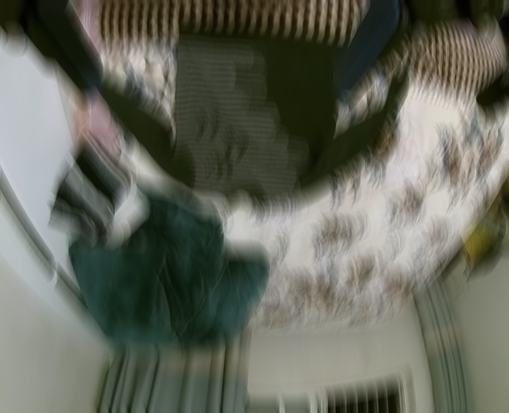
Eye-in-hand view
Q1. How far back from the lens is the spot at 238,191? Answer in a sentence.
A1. Measured from the camera, the spot at 238,191 is 94.8 centimeters away.

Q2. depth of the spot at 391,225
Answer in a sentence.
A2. The estimated depth of the spot at 391,225 from the camera is 107.4 centimeters.

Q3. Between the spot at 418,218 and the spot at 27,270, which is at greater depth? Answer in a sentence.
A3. Between the spot at 27,270 and the spot at 418,218, the one that lies farther from the camera is the spot at 418,218.

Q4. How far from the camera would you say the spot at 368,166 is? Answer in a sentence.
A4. The spot at 368,166 has a depth from the camera of 87.4 centimeters.

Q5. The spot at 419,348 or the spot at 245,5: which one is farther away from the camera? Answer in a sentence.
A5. Of the two, the spot at 419,348 and the spot at 245,5, the farther is the spot at 419,348.

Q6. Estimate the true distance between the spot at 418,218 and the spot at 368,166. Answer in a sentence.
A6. In the real scene, the spot at 418,218 and the spot at 368,166 are separated by 42.1 centimeters, point to point.

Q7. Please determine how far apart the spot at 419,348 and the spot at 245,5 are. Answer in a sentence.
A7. The real-world distance between the spot at 419,348 and the spot at 245,5 is approximately 263.0 centimeters.

